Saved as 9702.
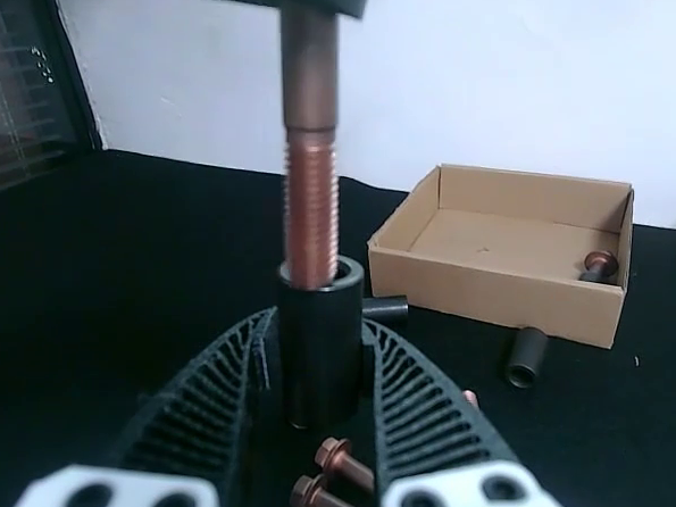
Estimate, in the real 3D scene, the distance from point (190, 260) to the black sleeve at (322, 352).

242 millimetres

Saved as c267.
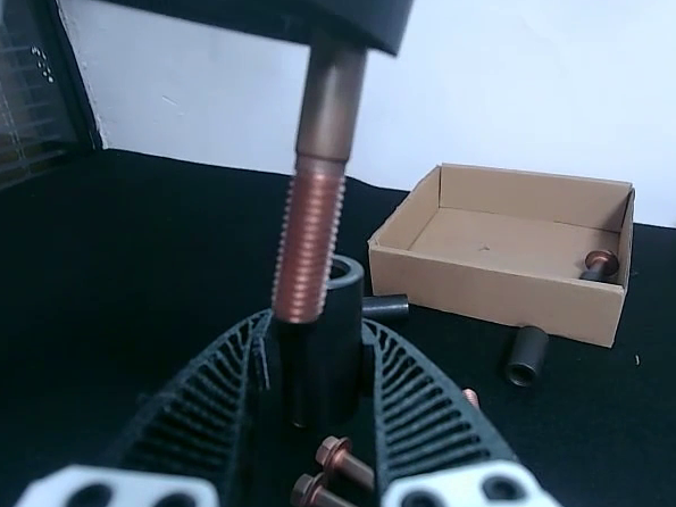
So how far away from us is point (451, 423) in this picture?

90 millimetres

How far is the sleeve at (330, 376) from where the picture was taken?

113 millimetres

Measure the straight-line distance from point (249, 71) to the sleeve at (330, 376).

340 millimetres

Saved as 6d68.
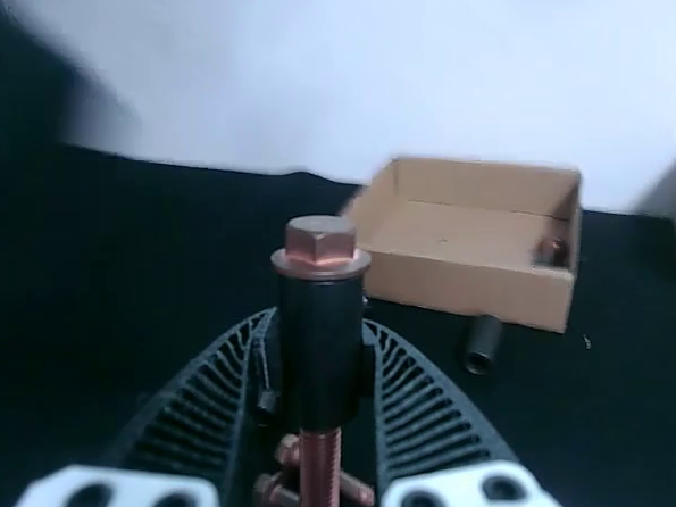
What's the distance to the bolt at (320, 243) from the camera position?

108 millimetres

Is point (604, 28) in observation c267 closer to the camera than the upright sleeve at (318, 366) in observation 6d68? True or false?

false

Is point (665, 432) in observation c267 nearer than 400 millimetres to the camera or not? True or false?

true

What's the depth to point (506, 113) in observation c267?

334 millimetres

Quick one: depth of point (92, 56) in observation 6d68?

421 millimetres

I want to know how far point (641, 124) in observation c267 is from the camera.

304 millimetres

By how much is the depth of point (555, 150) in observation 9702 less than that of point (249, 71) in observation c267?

69 millimetres

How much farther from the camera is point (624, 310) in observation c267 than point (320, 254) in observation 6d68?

143 millimetres

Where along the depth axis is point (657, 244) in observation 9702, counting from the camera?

304 millimetres

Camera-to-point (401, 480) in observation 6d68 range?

77 millimetres

